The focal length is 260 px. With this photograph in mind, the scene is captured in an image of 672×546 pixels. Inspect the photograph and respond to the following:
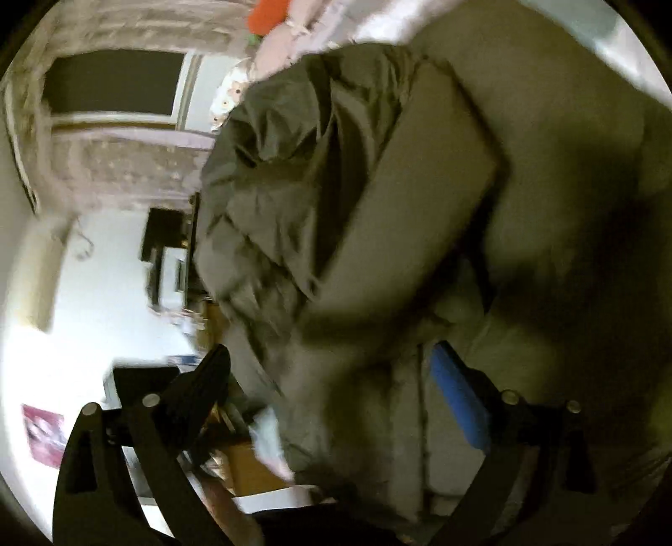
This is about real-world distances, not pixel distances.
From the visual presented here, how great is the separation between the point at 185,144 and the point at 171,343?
59.10 inches

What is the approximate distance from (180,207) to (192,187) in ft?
1.544

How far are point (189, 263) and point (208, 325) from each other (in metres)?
0.452

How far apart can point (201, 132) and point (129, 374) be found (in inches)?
65.04

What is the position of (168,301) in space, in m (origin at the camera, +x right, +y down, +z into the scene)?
(-1.158, 0.197, 1.536)

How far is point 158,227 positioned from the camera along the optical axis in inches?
67.60

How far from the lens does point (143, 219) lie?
169.8cm

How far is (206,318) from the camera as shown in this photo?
1.465m

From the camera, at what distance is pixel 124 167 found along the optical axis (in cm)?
113.6

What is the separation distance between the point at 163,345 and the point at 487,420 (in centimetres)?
223.9

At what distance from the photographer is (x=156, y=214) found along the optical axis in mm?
1722

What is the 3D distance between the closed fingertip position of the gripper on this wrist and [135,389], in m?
0.205

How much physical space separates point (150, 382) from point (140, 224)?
6.976ft

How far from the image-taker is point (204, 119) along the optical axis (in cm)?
124.3

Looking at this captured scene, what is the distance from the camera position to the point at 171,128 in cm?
125.1

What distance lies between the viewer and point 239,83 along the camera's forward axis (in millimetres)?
834

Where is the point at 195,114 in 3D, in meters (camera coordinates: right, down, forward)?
(-0.839, -0.971, 1.182)

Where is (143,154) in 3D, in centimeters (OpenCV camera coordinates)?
(-121.7, -76.2, 118.7)

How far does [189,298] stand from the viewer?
61.63 inches
